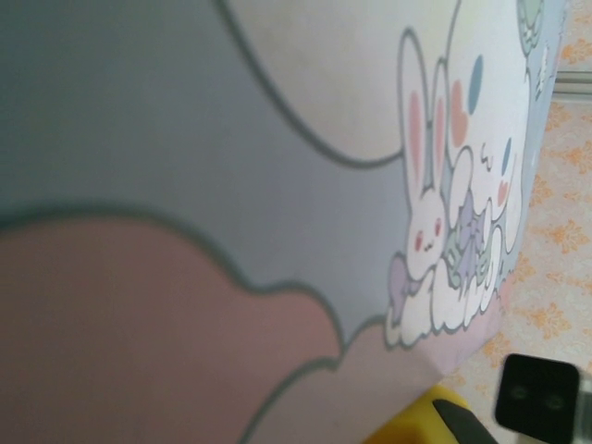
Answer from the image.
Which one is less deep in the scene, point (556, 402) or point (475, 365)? point (556, 402)
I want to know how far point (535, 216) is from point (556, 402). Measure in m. 0.539
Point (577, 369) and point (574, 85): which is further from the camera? point (574, 85)
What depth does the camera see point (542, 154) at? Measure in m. 0.643
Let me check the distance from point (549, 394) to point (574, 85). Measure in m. 0.654
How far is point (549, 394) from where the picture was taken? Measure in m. 0.186
